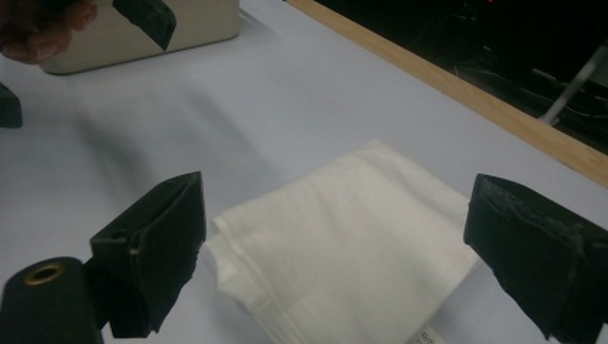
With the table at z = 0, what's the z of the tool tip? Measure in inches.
5 in
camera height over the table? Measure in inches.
8 in
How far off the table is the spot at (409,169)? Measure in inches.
1 in
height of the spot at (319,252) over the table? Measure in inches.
1 in
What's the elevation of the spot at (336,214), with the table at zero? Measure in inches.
1 in
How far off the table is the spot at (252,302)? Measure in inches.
1 in
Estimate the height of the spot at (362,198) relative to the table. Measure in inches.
1 in
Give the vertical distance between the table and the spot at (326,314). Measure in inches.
1 in
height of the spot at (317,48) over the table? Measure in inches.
0 in
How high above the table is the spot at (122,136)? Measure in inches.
0 in
